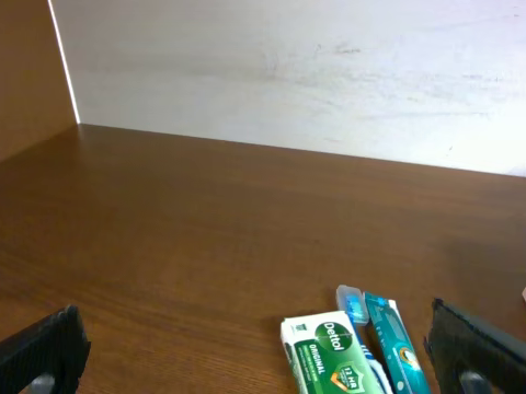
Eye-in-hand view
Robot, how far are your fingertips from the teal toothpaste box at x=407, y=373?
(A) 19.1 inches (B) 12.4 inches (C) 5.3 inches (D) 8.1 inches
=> (D)
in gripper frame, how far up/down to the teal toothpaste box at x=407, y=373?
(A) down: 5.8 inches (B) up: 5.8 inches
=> (A)
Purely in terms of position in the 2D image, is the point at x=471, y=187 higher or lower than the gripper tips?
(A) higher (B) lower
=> (A)
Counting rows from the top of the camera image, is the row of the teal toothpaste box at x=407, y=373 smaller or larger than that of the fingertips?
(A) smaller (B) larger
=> (B)
